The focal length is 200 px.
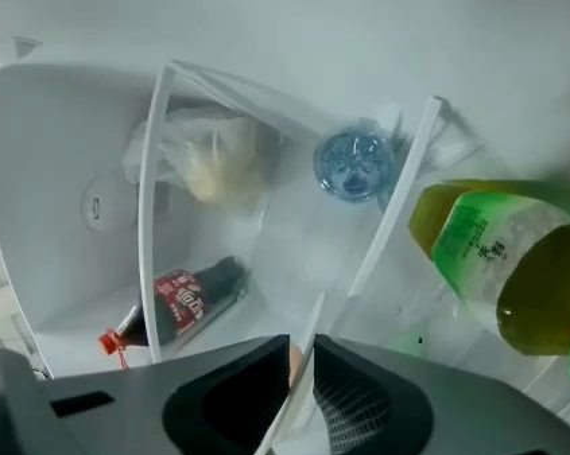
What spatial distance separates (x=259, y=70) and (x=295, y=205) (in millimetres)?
285

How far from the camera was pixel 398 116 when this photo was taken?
0.411ft

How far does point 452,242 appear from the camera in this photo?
0.421 feet

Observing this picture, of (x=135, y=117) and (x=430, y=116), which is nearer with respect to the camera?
(x=430, y=116)

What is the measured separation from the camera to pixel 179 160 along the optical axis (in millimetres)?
282

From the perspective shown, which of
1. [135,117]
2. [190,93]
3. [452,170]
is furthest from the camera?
[135,117]

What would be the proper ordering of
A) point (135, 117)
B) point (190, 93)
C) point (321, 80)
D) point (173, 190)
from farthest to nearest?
point (173, 190) > point (135, 117) > point (190, 93) > point (321, 80)

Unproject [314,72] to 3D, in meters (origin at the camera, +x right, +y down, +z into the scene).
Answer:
(0.017, -0.098, 0.111)

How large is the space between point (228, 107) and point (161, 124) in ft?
0.360

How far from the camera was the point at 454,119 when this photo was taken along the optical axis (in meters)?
0.090

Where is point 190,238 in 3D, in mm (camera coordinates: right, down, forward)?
(-248, 28, 515)

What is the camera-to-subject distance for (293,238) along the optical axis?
423mm

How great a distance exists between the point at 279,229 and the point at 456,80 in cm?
38.6

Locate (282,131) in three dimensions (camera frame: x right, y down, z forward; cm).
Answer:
(-0.6, -16.6, 33.7)

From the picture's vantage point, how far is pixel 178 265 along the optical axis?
0.518 meters

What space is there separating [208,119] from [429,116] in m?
0.249

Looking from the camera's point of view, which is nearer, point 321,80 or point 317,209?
point 321,80

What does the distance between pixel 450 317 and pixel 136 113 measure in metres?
0.660

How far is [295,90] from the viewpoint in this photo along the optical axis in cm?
15.3

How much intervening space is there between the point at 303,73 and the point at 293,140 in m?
0.267

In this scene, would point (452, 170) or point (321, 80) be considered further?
point (452, 170)

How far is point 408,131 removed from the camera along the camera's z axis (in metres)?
0.139

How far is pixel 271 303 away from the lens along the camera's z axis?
1.569ft
